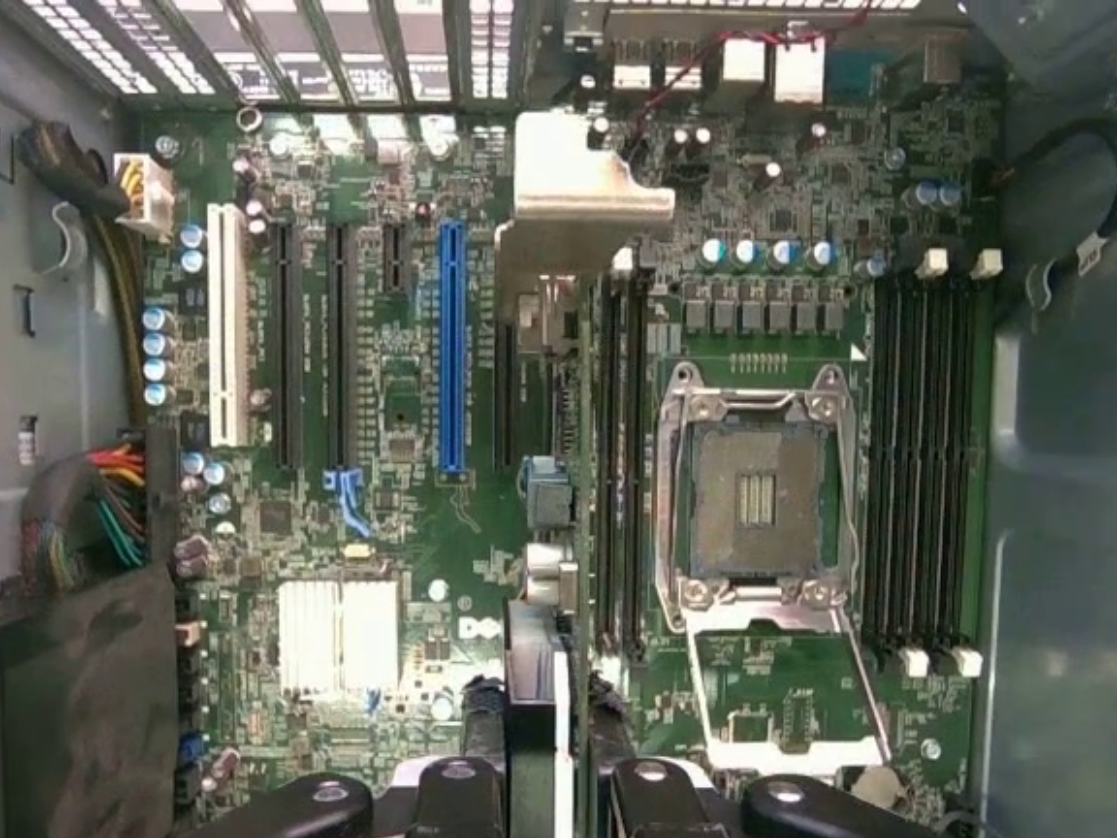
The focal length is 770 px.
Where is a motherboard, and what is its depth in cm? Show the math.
Location: (371, 418)
Opposite edges: (183, 454), (984, 454)
Span in the image = 984 - 183 = 801 px
Actual span: about 30.3 cm
Depth = focal length * actual span / span in the image = 770 * 30.3 / 801 = 29.1 cm
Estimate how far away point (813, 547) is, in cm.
29.1
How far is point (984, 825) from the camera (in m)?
0.29
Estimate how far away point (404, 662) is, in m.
0.29
